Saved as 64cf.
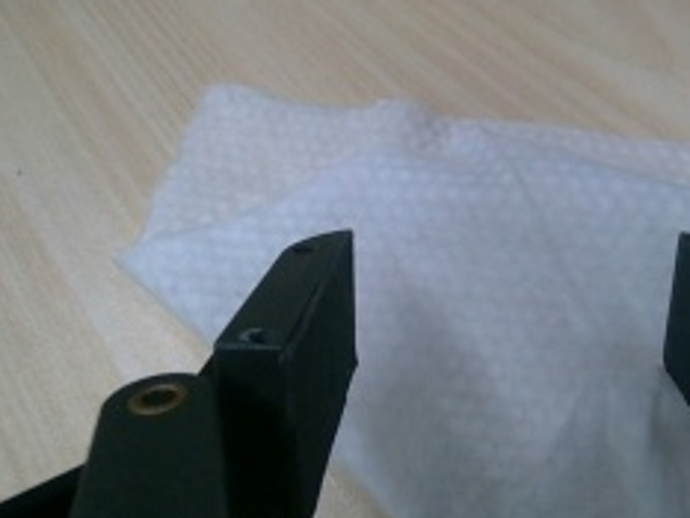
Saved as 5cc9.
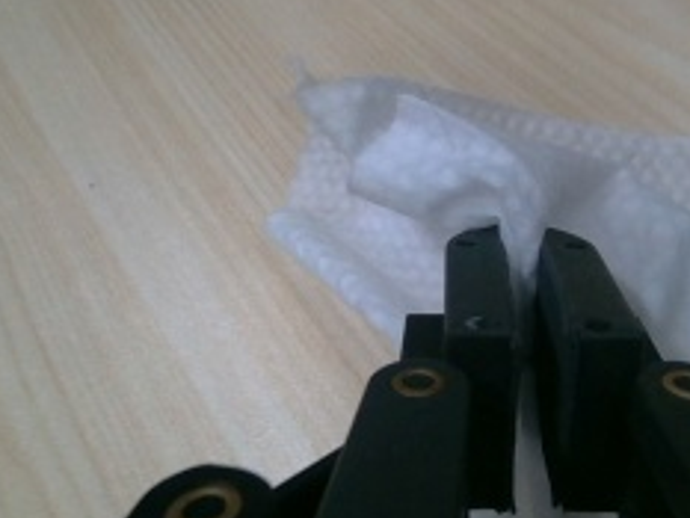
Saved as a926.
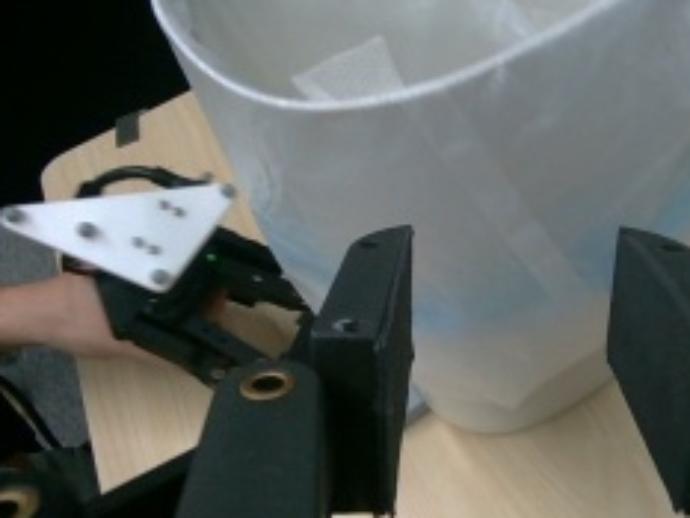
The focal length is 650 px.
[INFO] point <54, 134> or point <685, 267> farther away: point <54, 134>
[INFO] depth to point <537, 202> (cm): 18
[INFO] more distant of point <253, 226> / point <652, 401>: point <253, 226>
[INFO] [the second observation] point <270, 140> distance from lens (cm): 15
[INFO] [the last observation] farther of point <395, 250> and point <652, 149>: point <652, 149>
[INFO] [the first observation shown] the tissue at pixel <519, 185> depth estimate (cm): 13
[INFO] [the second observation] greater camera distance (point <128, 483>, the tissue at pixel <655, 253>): point <128, 483>
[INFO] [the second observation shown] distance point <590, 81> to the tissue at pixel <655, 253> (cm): 5
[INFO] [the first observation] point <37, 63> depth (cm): 17
